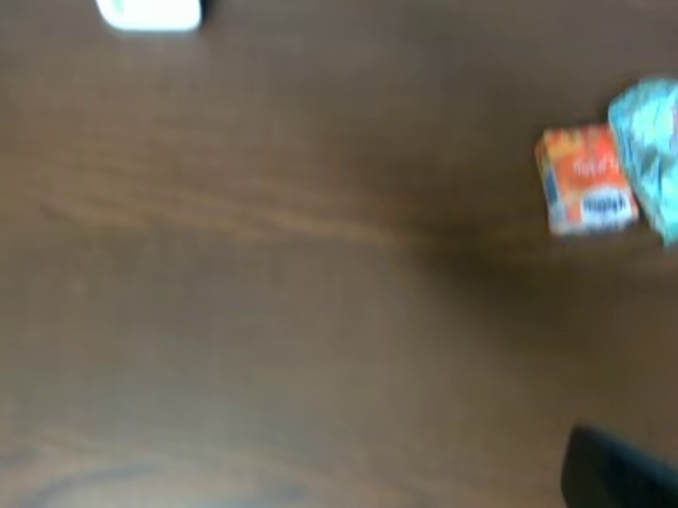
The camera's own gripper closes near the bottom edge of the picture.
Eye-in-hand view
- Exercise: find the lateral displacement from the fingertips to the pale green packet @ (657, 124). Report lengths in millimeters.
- Right: 278 millimeters.
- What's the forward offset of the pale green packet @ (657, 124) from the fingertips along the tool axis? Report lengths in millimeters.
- 334 millimeters.
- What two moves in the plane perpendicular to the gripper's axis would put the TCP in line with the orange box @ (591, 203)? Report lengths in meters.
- Right: 0.237 meters, down: 0.048 meters.
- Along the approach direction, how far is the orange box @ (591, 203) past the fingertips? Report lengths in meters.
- 0.321 meters.
